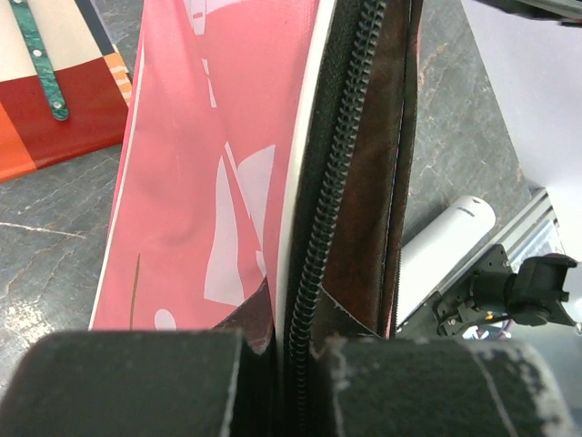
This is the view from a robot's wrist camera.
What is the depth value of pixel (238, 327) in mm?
It's roughly 79 millimetres from the lens.
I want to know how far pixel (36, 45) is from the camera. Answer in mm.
Its depth is about 306 millimetres.
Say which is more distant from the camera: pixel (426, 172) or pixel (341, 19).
Pixel (426, 172) is the more distant one.
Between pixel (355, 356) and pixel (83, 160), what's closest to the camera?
Pixel (355, 356) is closer.
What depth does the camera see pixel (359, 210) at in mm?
Around 138 millimetres.
